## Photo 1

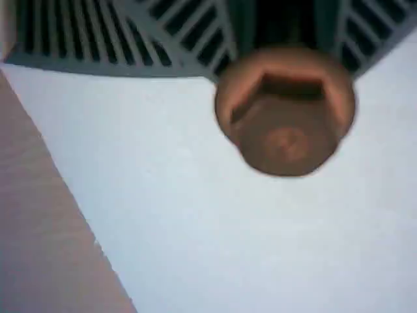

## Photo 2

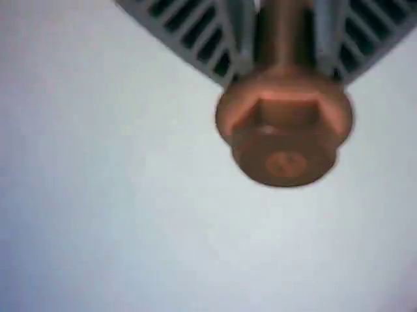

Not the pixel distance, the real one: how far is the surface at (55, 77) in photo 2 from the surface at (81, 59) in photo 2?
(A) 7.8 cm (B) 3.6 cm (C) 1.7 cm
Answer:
(B) 3.6 cm
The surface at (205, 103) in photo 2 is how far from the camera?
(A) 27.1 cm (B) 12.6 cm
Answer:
(A) 27.1 cm
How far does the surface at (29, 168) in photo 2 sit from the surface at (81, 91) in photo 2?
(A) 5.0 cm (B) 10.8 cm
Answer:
(B) 10.8 cm
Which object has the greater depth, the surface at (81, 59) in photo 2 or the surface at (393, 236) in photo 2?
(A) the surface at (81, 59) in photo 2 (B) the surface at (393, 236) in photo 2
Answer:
(A) the surface at (81, 59) in photo 2
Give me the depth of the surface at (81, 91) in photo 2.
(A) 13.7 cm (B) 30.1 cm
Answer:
(B) 30.1 cm
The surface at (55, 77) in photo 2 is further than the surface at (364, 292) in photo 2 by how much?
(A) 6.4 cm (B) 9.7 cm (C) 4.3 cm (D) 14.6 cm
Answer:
(A) 6.4 cm
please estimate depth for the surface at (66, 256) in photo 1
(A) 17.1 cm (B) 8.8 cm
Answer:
(A) 17.1 cm
